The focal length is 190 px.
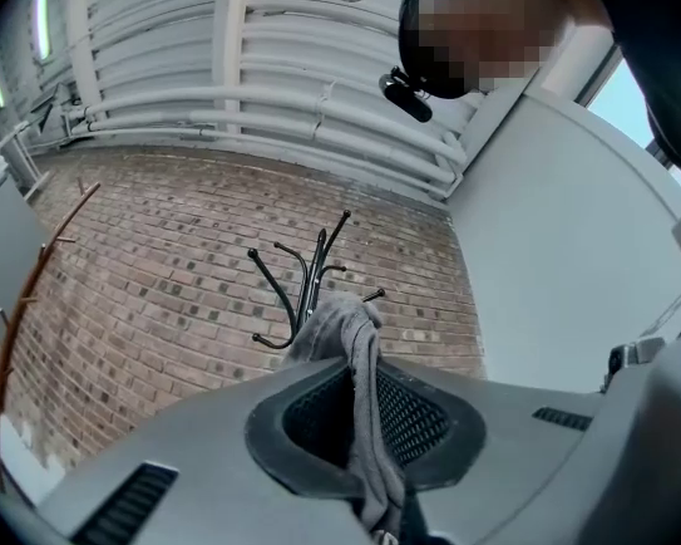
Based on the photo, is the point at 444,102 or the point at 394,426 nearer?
the point at 394,426

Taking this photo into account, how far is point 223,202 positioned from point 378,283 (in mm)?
940

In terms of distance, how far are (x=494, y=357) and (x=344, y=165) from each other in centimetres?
156.4

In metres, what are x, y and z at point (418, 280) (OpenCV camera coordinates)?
(0.421, 0.046, 0.974)

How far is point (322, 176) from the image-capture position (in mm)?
1250

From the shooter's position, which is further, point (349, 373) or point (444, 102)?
point (444, 102)

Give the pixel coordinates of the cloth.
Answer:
[363, 373]

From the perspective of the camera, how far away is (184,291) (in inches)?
26.44

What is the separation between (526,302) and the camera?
0.687 meters

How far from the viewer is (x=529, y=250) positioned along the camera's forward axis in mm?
711

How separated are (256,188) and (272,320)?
79.7cm

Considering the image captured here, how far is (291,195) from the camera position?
1.078 meters

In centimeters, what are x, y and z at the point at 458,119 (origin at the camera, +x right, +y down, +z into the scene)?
(90.2, -120.3, 106.1)

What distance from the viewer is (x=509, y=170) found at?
0.868 metres

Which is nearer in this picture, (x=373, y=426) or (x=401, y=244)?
(x=373, y=426)

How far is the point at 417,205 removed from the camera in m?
1.347

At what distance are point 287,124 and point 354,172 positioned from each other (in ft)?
1.884

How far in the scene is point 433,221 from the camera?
1293 millimetres
